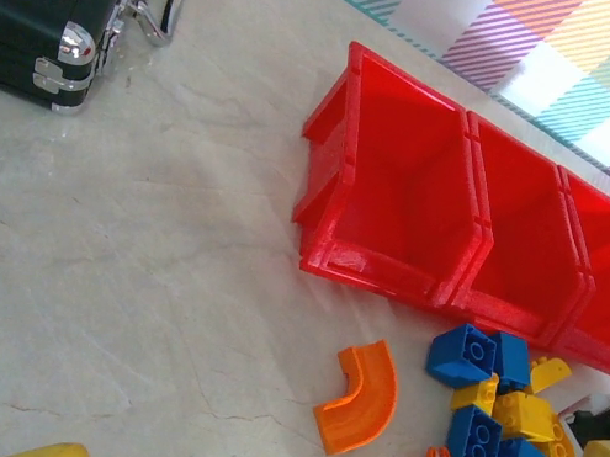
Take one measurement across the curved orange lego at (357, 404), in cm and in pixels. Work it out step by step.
Actual size ≈ 6.4 cm
Opposite edges: (344, 350), (367, 443)
Apparent size = √((367 - 344)² + (443 - 350)²) = 96 px
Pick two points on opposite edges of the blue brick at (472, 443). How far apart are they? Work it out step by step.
Actual size ≈ 3.9 cm
Opposite edges: (448, 439), (498, 449)
Apparent size = √((498 - 448)² + (449 - 439)²) = 51 px
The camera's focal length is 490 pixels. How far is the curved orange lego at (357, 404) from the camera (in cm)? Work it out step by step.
Depth = focal length · actual size / apparent size = 490 · 6.4 / 96 = 32.7 cm
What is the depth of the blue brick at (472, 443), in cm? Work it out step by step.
Depth = focal length · actual size / apparent size = 490 · 3.9 / 51 = 37.5 cm
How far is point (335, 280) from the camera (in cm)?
33.7
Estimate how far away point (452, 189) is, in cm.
38.7
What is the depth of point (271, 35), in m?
0.447
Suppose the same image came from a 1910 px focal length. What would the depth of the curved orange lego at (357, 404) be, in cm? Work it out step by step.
Depth = focal length · actual size / apparent size = 1910 · 6.4 / 96 = 127.3 cm
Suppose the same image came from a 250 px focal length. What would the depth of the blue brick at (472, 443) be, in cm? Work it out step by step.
Depth = focal length · actual size / apparent size = 250 · 3.9 / 51 = 19.1 cm
